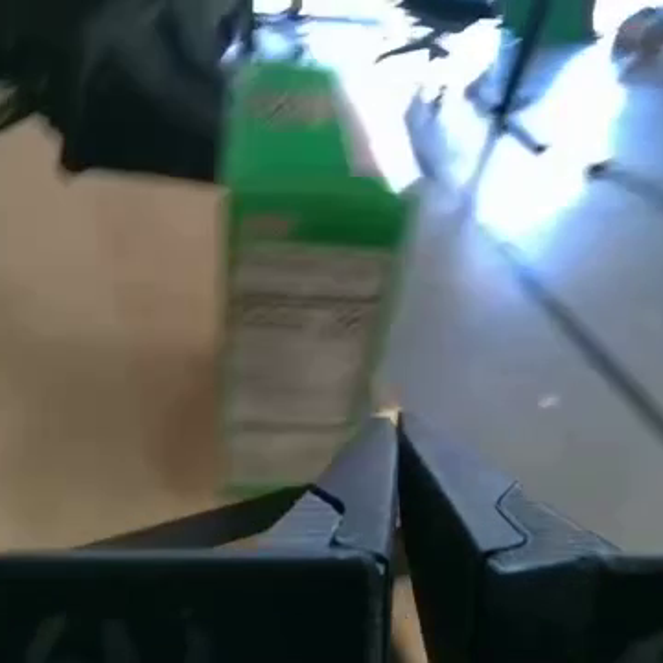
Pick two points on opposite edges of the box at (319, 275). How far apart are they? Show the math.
Actual size ≈ 4.2 cm
Endpoints: (228, 276), (399, 275)
Size in the image = √((399 − 228)² + (276 − 275)²) = 171 px
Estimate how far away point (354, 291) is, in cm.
15.0
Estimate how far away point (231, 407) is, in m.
0.169
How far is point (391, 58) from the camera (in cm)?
314.5
